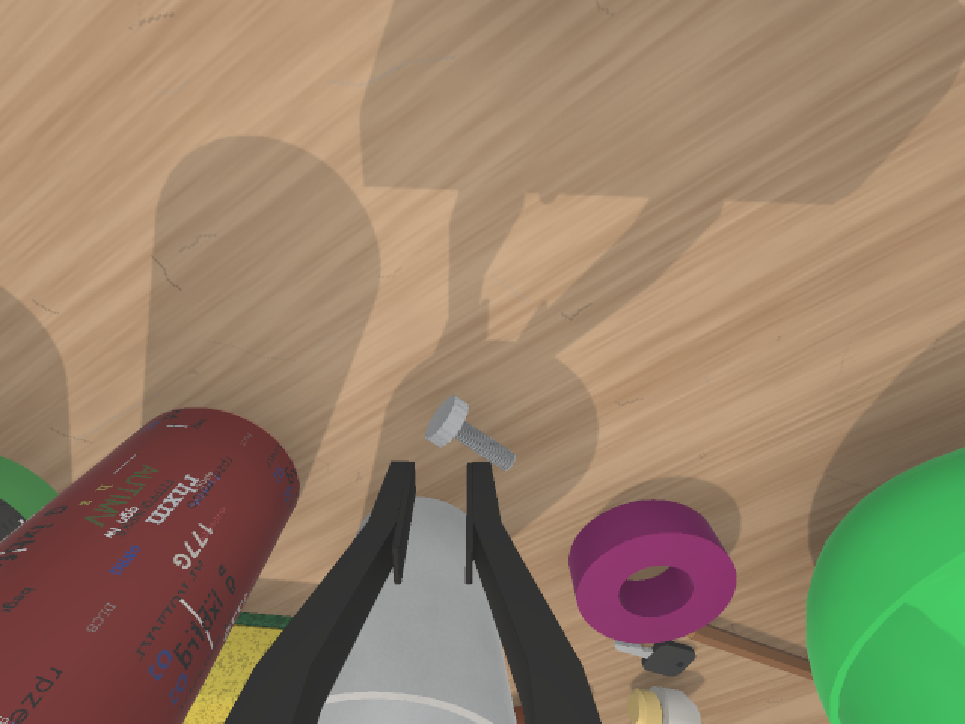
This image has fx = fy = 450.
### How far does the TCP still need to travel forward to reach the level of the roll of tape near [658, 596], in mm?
Looks like 17mm.

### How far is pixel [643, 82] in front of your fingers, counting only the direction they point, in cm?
2.9cm in the pointing direction.

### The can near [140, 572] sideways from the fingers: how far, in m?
0.072m left.

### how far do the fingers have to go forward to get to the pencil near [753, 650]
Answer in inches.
Around 0.7in to go.

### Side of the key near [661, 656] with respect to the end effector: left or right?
Hmm, right.

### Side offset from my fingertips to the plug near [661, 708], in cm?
10.8cm right or so.

